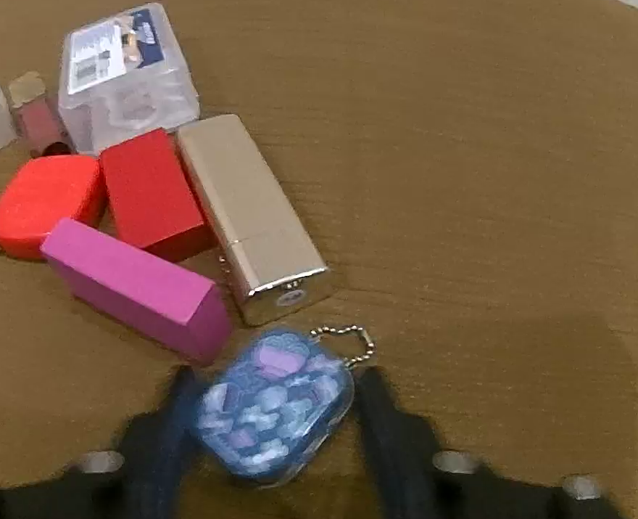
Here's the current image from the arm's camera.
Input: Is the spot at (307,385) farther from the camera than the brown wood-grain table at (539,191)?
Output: nope
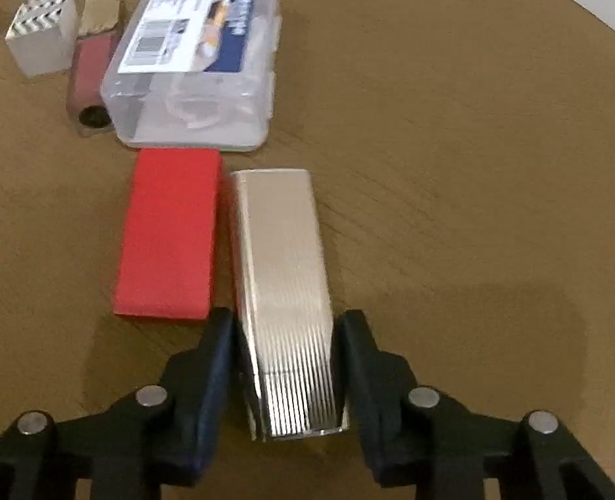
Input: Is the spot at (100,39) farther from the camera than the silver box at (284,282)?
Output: yep
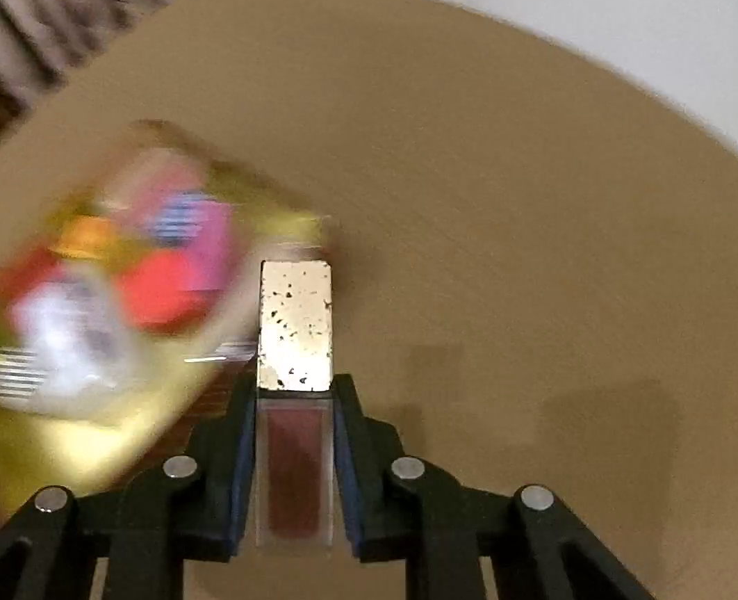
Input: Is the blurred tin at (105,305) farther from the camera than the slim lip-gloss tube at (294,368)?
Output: yep
